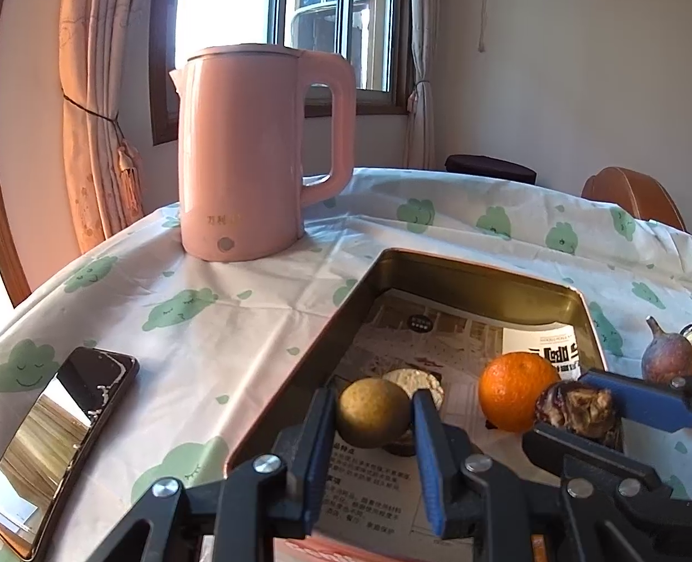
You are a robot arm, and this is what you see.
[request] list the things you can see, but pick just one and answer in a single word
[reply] kettle
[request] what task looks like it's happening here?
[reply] grippers seem to be picking up or placing fruit in a tin.
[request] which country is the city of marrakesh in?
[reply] morocco
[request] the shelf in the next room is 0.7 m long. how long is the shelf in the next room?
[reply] 0.7 m
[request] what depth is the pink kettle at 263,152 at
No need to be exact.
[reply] 30 cm
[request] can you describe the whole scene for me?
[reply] a table by a window is covered with a white cloth printed with green clouds, and a pink kettle and a phone sit on it. black gripper jaws reach over a metal tin lined with printed paper, with an orange fruit and a few other items around it. there are curtains by the window and a pale wall behind.
